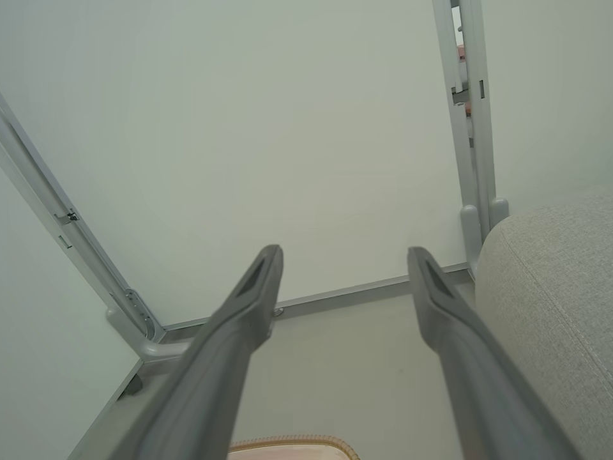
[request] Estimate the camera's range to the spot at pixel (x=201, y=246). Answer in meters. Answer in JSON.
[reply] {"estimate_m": 0.831}
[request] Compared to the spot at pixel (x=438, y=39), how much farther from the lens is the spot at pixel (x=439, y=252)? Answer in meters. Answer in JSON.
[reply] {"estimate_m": 0.190}
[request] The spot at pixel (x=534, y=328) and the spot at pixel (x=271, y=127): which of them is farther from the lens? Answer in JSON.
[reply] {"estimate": "spot at pixel (x=271, y=127)"}
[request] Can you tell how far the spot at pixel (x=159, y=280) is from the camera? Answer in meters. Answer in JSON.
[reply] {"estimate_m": 0.903}
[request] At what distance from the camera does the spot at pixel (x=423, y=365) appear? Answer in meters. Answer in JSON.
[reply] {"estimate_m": 0.627}
